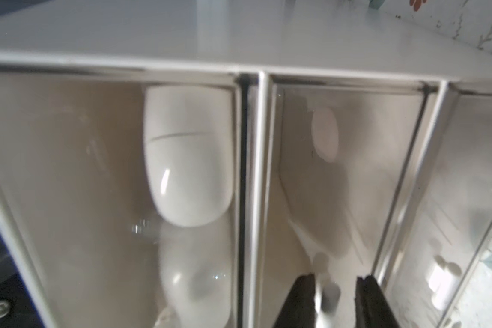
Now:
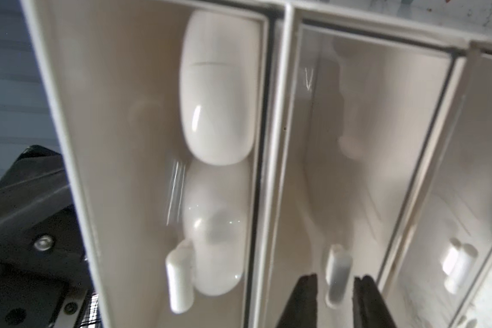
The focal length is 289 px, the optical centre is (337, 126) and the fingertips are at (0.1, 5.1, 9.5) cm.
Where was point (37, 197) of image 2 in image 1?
out of view
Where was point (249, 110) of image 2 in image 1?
[226, 169]
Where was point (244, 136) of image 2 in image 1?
[223, 195]
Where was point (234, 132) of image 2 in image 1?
[211, 196]
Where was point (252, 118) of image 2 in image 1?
[230, 175]
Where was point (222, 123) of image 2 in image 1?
[196, 189]
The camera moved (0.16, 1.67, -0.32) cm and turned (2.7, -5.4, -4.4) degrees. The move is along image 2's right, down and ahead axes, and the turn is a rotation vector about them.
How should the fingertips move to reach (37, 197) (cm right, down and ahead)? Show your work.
Same point in image 1: out of view, so can't triangulate
Depth by eye ≈ 13.5 cm
Right of the camera ≈ -14.1 cm
Down from the camera ≈ 3.1 cm
From the fingertips = (right, down, depth) − fingertips = (-14.1, 3.1, 13.5) − (0.1, 5.1, 9.5) = (-14.2, -2.0, 4.0) cm
If I closed now, would that point be between the fingertips? no
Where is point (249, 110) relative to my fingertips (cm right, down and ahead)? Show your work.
Same point in image 1: (226, 169)
Lens distortion: small
Corrected for the turn = (226, 169) rotated by (-2.7, 5.4, 4.4) degrees = (252, 174)
Disparity in y = 174 − 110 = 64 px
Pixels from centre = 174 − 126 = 48 px
Depth = (focal length × move down − pixels from centre × move ahead) ÷ disparity = (289 × 1.67 − 48 × (-0.32)) ÷ 64 = (482.63 − (-15.36)) ÷ 64 = 497.99 ÷ 64 = 7.8 cm
Right of the camera = (x − centre x) × depth ÷ focal length = (249 − 337) × 7.8 ÷ 289 = -2.4 cm
Down from the camera = (y − centre y) × depth ÷ focal length = (110 − 126) × 7.8 ÷ 289 = -0.4 cm
From the fingertips = (right, down, depth) − fingertips = (-2.4, -0.4, 7.8) − (0.1, 5.1, 9.5) = (-2.5, -5.5, -1.7) cm
If I closed now, would that point be between the fingertips? no
